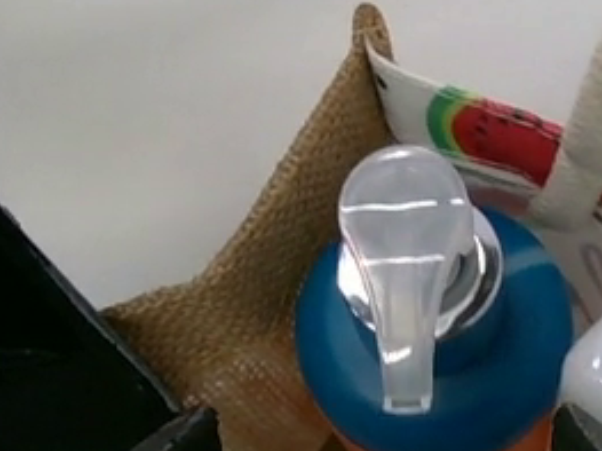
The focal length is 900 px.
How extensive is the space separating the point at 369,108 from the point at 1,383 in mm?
89

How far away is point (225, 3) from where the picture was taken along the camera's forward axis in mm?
405

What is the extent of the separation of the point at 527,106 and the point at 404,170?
0.226 m

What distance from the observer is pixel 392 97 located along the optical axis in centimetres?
18.7

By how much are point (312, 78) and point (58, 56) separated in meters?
0.116

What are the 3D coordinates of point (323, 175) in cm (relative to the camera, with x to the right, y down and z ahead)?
(0.5, -1.0, 18.7)

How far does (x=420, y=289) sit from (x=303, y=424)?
95 millimetres

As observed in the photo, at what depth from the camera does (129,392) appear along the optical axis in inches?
6.85

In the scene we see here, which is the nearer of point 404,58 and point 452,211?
point 452,211

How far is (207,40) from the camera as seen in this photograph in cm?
39.7

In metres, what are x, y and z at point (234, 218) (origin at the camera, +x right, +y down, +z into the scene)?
(-0.025, -0.002, 0.354)

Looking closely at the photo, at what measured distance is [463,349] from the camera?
0.511 feet

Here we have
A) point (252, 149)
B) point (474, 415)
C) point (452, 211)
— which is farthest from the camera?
point (252, 149)

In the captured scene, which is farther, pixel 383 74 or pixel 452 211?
pixel 383 74

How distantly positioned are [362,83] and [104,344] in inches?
2.83

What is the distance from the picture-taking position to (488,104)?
17.2 cm

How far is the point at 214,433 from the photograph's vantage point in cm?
14.0

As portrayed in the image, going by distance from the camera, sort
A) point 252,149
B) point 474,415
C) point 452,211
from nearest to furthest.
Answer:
point 452,211
point 474,415
point 252,149

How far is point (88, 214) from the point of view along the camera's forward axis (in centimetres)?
36.9

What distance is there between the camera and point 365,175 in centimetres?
13.9

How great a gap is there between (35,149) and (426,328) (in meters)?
0.294

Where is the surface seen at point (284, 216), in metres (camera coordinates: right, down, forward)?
(-0.003, -0.002, 0.183)
